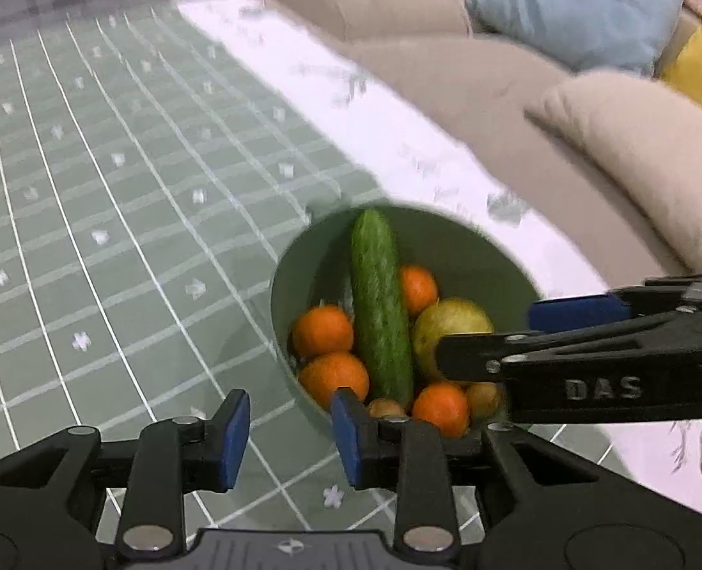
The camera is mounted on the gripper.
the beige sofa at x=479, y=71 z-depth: 0.725 m.
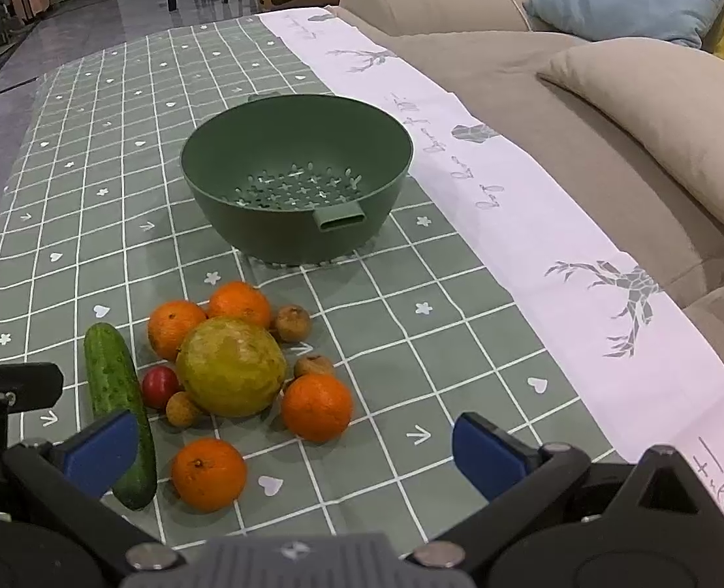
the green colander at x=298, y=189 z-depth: 0.482 m.
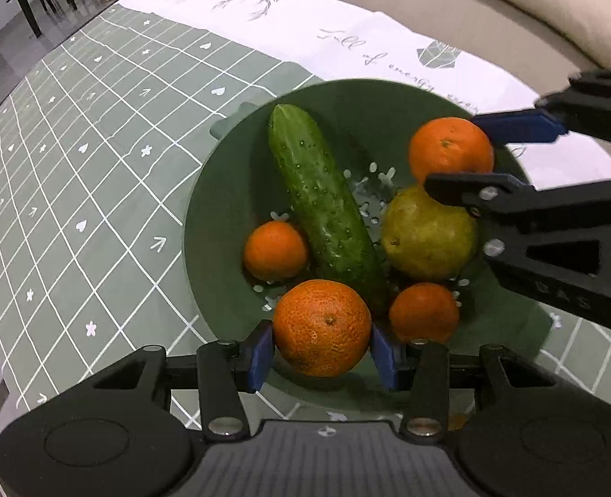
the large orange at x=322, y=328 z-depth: 0.131 m.
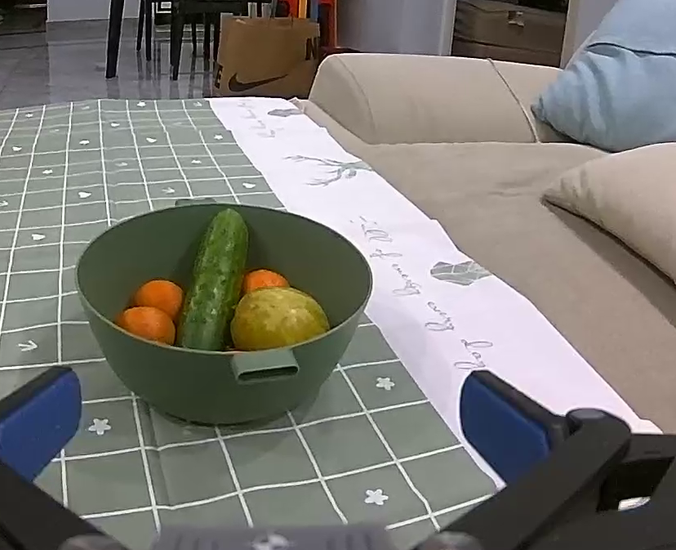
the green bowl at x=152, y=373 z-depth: 0.330 m.
